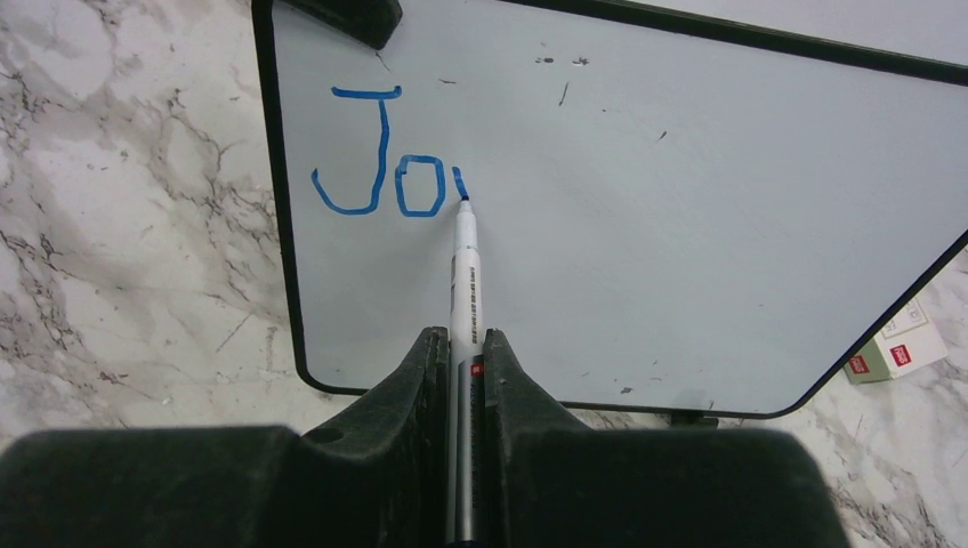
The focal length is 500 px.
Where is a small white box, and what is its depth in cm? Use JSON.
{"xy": [905, 347], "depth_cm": 33.0}
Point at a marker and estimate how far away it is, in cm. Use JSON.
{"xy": [468, 347], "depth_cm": 14.2}
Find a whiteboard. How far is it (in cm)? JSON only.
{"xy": [717, 187], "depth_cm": 19.6}
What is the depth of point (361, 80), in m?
0.163
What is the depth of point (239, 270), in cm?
30.2
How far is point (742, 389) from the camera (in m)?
0.291
